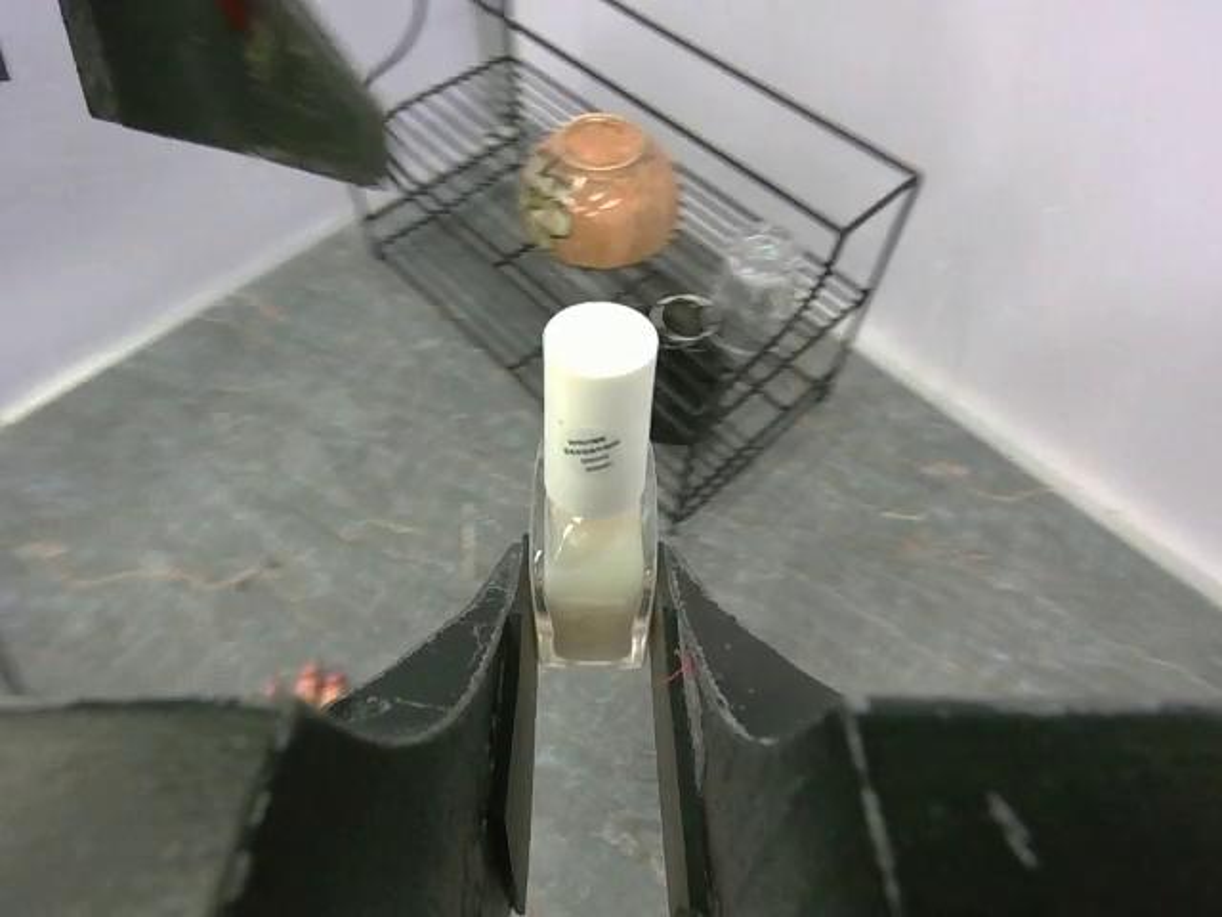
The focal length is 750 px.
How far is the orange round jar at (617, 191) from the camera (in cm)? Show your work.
Physical span ≈ 11.7 cm
Endpoints: (520, 191), (676, 191)
Span in pixels = 676 − 520 = 156 px
Depth = focal length × physical span / span in pixels = 750 × 11.7 / 156 = 56.2 cm
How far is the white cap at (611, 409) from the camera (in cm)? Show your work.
Physical span ≈ 1.5 cm
Endpoints: (545, 409), (650, 409)
Span in pixels = 650 − 545 = 105 px
Depth = focal length × physical span / span in pixels = 750 × 1.5 / 105 = 10.7 cm
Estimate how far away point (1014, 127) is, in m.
0.519
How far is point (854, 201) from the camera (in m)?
0.645
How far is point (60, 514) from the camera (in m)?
0.607
